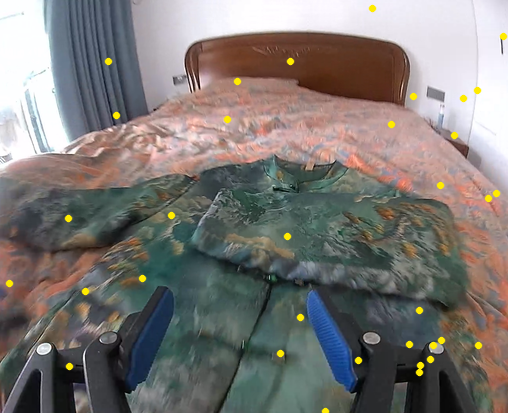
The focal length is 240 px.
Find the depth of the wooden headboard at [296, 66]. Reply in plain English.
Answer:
The wooden headboard at [296, 66] appears at a camera distance of 155.2 cm.
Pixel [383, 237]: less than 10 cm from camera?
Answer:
No
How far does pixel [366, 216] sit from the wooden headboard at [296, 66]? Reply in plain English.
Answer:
The distance from the wooden headboard at [296, 66] to pixel [366, 216] is 166.9 cm.
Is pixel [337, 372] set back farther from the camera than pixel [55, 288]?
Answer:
No
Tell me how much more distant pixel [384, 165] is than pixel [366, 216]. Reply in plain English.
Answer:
Relative to the camera, pixel [384, 165] is deeper than pixel [366, 216] by 22.3 cm.
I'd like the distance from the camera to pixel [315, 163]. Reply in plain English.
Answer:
The scene depth at pixel [315, 163] is 54.4 cm.
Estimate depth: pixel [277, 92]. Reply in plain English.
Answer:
Seen from the camera, pixel [277, 92] lies at a depth of 140.2 cm.
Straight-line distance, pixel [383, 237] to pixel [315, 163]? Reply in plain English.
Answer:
Going straight from pixel [383, 237] to pixel [315, 163] covers 31.8 cm.
